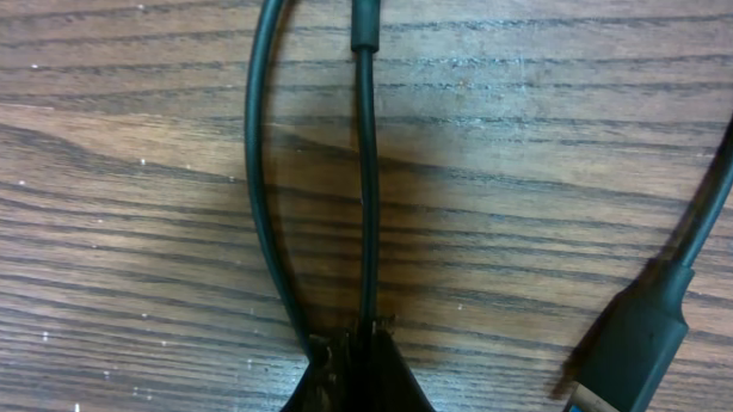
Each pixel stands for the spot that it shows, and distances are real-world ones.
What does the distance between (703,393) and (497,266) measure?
6.3 cm

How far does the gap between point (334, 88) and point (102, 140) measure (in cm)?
6.3

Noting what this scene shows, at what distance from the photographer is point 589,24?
3.58 inches

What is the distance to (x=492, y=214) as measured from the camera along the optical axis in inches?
3.83

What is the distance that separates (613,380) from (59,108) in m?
0.155

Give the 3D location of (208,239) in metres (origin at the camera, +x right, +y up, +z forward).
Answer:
(-0.042, -0.009, 0.102)

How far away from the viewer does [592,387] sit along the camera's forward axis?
0.094m

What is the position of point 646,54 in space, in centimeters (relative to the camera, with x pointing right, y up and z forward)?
(6.7, 3.6, 9.1)

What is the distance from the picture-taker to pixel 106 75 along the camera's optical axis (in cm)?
9.9

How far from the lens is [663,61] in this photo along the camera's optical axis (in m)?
0.091

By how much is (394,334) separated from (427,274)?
1.9cm

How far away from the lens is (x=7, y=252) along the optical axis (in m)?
0.106

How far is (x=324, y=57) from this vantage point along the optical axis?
0.095 meters

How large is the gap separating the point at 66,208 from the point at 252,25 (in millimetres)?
70

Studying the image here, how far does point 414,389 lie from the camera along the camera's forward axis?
6.3 centimetres

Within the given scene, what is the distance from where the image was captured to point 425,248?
0.099 metres

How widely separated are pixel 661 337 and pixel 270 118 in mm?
108

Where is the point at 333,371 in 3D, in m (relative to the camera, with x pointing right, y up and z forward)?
(-0.006, -0.029, 0.068)
